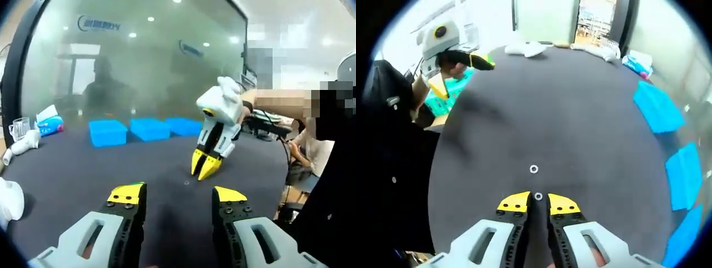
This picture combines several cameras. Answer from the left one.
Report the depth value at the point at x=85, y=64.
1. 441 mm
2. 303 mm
1
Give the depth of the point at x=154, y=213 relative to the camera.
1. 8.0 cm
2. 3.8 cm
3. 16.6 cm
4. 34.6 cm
3
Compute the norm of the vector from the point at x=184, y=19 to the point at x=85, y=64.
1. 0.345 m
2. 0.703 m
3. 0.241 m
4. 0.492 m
2
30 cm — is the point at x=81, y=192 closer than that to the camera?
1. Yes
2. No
1
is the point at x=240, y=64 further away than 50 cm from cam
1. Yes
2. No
1
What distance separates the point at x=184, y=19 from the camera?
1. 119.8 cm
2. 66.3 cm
2
